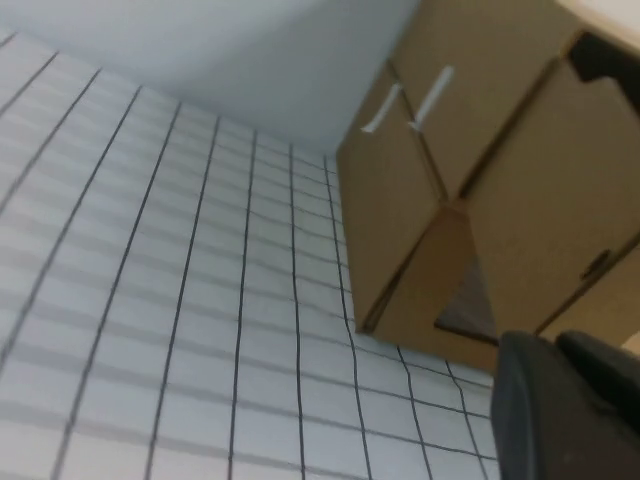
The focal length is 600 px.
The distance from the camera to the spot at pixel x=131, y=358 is 15.6 inches.
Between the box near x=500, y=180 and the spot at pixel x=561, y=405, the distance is 12.7 inches.
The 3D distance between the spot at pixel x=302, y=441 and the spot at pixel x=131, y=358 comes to 4.9 inches.
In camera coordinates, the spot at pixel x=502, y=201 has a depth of 15.1 inches.
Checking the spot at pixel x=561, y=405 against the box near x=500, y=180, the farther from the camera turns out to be the box near x=500, y=180.
